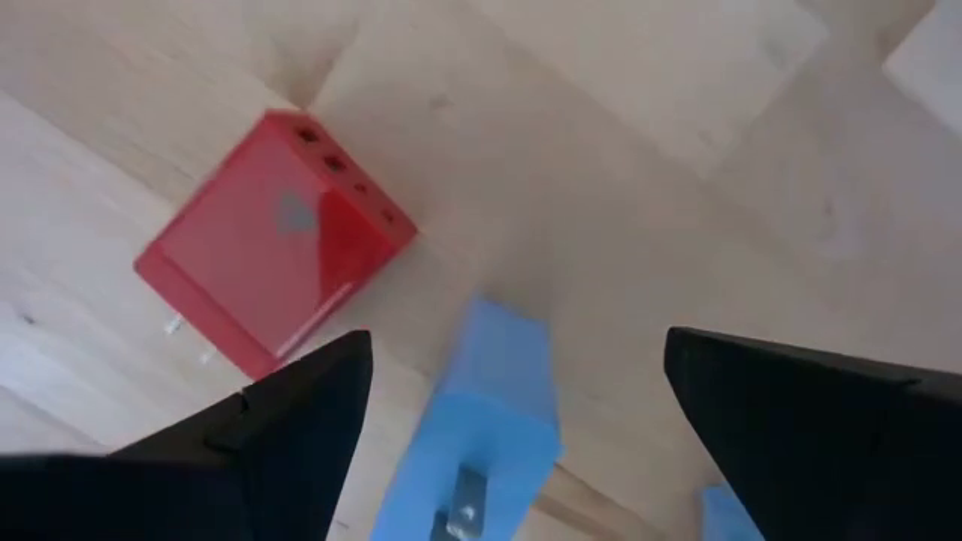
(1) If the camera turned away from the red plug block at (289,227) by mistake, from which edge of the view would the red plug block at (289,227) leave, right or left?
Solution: Left
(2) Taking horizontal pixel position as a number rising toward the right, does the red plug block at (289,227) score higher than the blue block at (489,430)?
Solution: No
